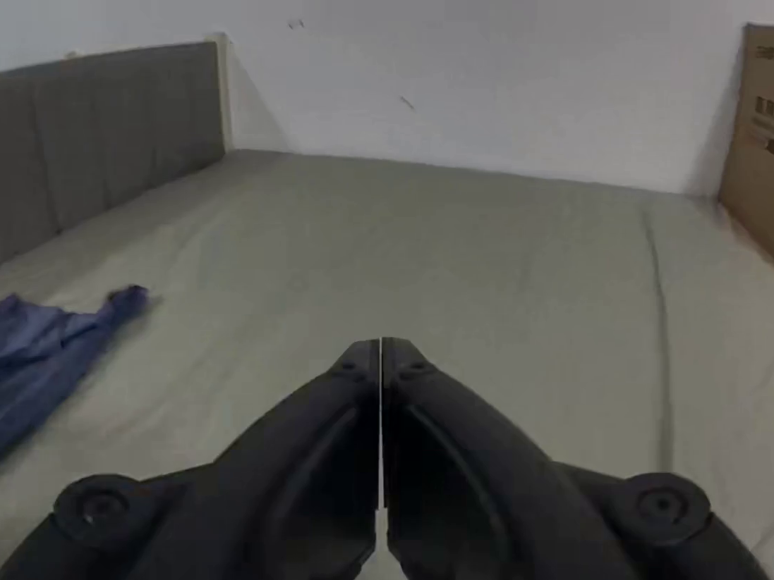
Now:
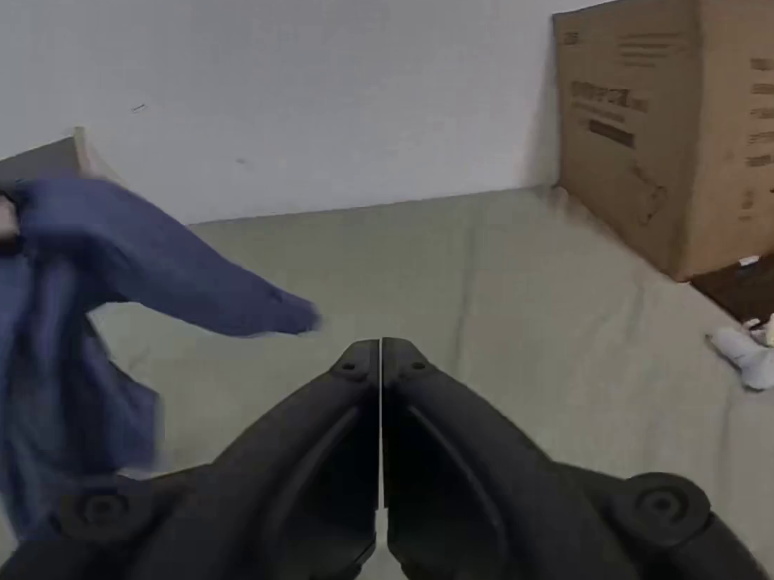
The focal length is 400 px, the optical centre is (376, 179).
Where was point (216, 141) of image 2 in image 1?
[377, 73]
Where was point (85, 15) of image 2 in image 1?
out of view
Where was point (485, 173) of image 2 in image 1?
[650, 170]
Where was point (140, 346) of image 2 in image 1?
[282, 284]
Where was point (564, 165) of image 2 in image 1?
[726, 180]
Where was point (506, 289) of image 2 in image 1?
[694, 298]
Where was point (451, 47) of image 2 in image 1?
[647, 30]
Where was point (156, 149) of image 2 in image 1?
[306, 70]
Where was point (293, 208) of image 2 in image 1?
[446, 162]
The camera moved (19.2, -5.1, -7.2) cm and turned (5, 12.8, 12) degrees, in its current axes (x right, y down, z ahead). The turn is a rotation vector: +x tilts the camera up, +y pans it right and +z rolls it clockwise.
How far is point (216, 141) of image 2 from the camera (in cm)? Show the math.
Match in image 1: (377, 73)
Lens distortion: too large to triangulate
Estimated depth: about 112.5 cm
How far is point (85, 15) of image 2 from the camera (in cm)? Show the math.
Match in image 1: out of view, so can't triangulate
Estimated depth: about 100.9 cm
